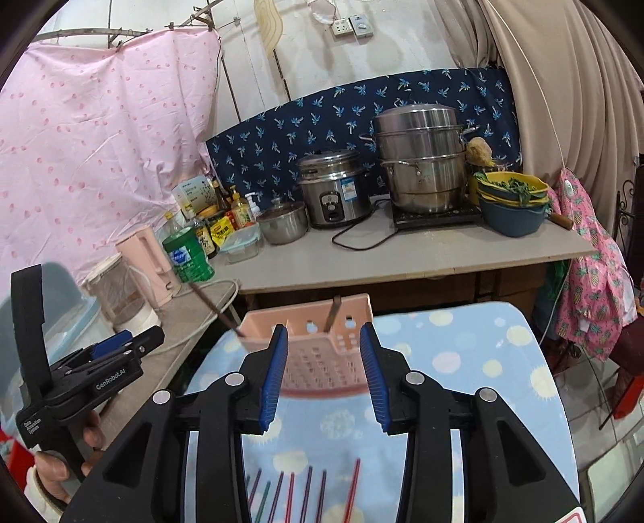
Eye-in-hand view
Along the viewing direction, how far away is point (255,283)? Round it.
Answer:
27 in.
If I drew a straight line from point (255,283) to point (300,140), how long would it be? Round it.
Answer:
27 in.
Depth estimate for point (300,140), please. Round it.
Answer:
39 in.
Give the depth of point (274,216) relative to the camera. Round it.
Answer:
33 in.
